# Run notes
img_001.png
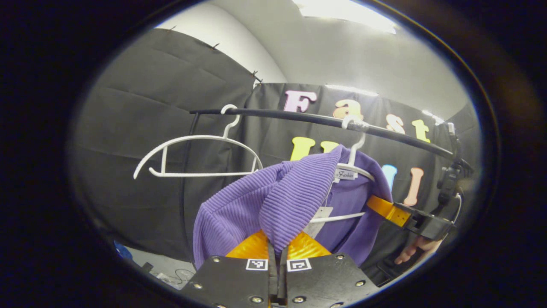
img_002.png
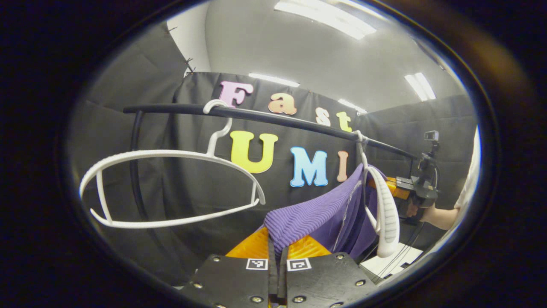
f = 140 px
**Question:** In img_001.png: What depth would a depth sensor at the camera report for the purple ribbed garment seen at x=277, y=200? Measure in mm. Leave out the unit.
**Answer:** 114

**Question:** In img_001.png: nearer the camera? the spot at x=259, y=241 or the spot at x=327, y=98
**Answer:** spot at x=259, y=241

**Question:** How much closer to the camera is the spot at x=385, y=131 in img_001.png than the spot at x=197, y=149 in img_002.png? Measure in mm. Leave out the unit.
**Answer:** 647

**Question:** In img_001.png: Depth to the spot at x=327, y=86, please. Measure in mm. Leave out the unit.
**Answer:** 1018

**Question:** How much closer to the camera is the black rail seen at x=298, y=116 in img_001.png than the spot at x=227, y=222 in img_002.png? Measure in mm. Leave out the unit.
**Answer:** 571

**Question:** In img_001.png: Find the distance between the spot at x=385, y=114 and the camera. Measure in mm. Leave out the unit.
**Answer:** 846

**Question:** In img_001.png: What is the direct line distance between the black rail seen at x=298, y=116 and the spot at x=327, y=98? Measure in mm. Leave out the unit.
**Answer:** 979

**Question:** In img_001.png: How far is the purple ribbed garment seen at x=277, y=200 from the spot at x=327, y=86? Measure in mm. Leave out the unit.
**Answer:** 1277

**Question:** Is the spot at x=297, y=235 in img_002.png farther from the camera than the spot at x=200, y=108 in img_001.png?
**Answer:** No.

